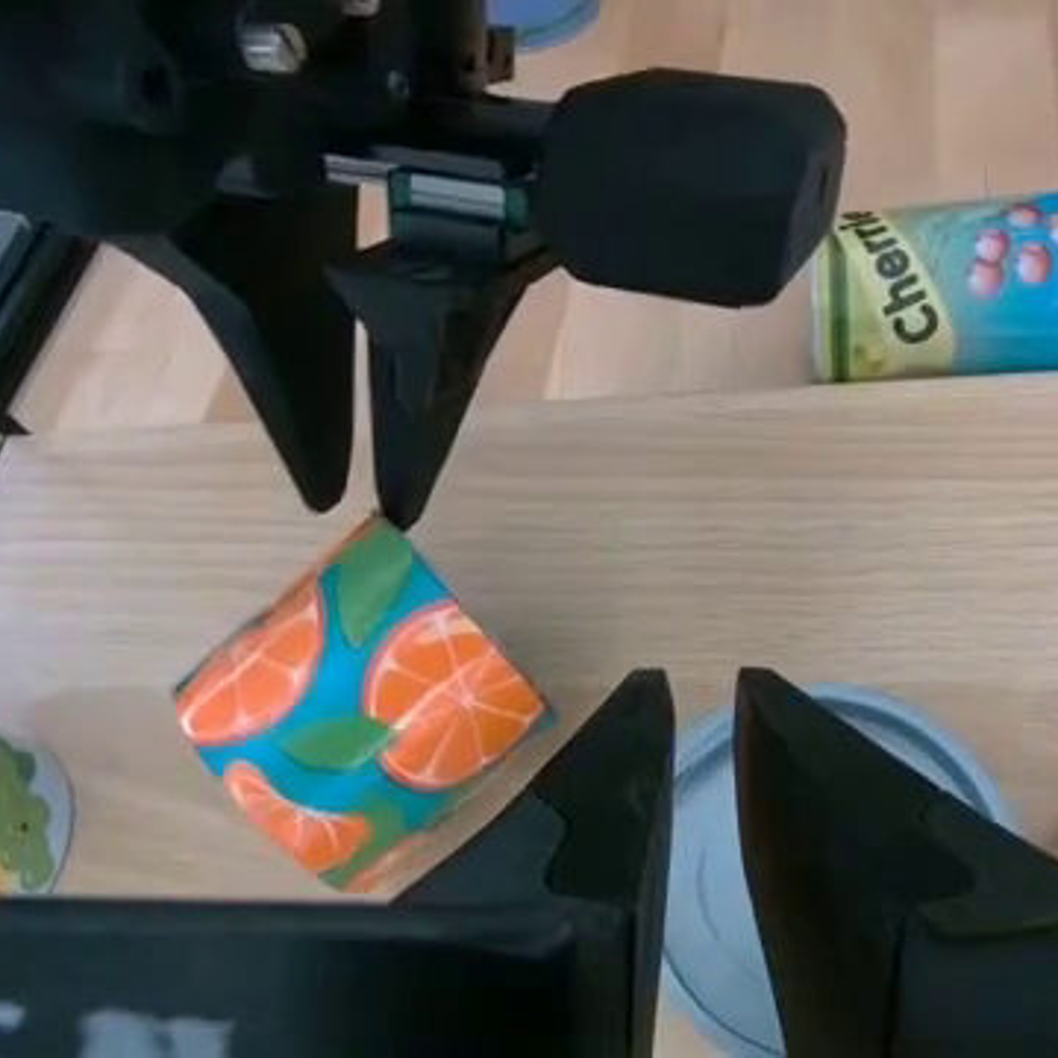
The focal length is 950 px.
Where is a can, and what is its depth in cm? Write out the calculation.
Location: (1006, 283)
Endpoints: (993, 201), (1002, 371)
Size in the image = √((1002 - 993)² + (371 - 201)²) = 170 px
Real size ≈ 4.9 cm
Depth = focal length · real size / size in the image = 950 · 4.9 / 170 = 27.4 cm
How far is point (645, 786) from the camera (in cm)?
7.6
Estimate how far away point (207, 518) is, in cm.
29.3
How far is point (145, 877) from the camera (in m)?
0.237
